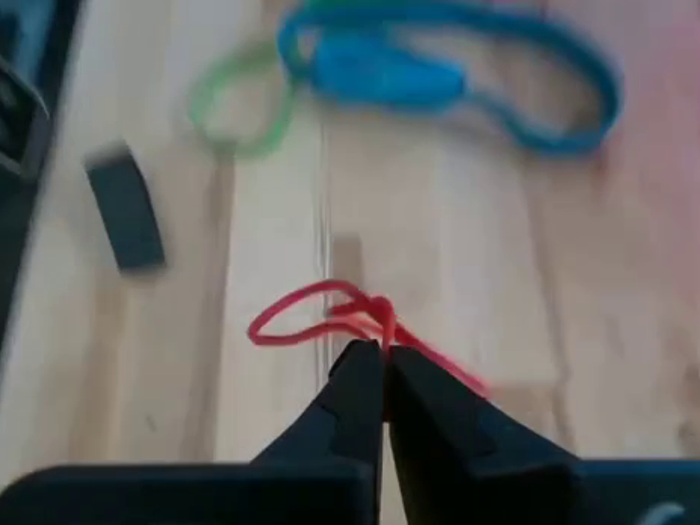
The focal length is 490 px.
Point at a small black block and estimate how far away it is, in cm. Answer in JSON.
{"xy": [129, 212], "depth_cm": 20.2}
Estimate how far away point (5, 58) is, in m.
0.23
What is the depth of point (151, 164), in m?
0.23
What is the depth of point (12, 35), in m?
0.24
